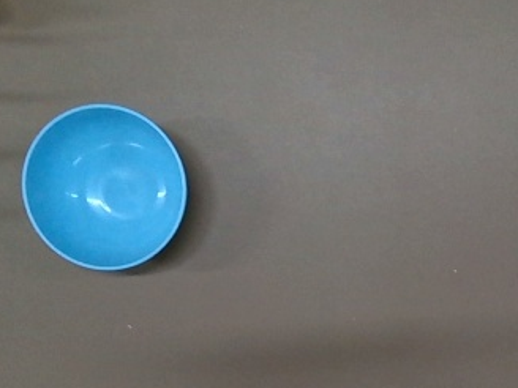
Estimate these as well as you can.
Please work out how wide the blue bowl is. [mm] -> 132 mm
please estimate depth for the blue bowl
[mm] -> 537 mm
